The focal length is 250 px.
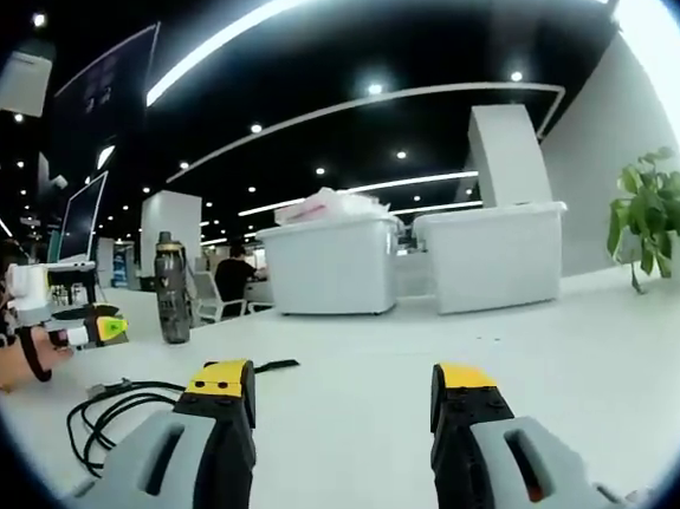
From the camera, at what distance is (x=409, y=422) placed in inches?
6.93

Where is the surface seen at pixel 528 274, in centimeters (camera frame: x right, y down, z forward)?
(43.4, 5.1, 45.8)

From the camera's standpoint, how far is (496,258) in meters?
0.483

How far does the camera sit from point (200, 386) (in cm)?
7.7

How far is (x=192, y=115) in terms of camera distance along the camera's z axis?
245.7cm

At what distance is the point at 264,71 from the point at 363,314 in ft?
8.729

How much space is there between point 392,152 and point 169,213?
14.083 ft

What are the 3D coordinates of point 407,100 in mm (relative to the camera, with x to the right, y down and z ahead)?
(871, -2009, 2735)

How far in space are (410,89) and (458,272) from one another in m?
2.449

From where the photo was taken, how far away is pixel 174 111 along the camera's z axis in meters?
2.286

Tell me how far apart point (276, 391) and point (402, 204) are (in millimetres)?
5078

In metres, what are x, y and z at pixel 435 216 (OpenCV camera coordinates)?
(0.210, -0.082, 0.516)

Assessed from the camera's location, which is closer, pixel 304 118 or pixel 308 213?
pixel 308 213

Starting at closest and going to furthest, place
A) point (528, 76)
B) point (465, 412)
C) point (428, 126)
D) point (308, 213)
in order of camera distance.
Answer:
point (465, 412)
point (308, 213)
point (528, 76)
point (428, 126)

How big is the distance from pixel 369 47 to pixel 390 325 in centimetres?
253.4

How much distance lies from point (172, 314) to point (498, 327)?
0.643 metres

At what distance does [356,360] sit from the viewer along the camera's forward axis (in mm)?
345

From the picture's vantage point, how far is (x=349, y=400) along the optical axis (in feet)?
0.756

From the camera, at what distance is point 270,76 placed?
2.131m

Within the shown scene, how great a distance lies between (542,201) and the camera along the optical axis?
1943 millimetres

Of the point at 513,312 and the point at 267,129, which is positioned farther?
the point at 267,129

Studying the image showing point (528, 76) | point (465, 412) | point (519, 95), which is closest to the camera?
point (465, 412)

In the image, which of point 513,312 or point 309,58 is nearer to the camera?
point 513,312
